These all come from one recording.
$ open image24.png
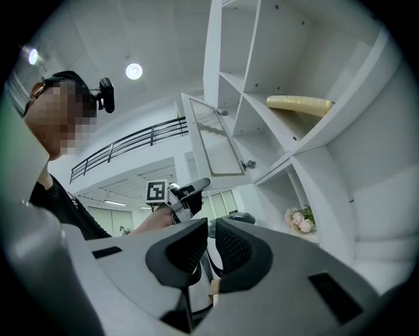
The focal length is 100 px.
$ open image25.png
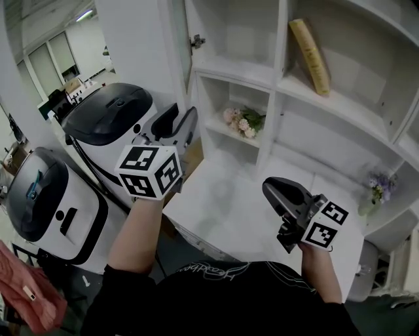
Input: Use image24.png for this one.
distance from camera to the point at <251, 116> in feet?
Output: It's about 1.6 ft away.
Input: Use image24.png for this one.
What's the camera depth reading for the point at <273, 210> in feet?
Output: Roughly 1.4 ft.
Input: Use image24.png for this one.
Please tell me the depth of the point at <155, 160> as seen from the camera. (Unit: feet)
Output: Roughly 6.4 ft.
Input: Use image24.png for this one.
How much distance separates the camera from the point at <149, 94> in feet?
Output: About 9.4 ft.
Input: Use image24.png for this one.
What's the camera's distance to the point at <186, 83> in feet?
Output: Roughly 9.7 ft.
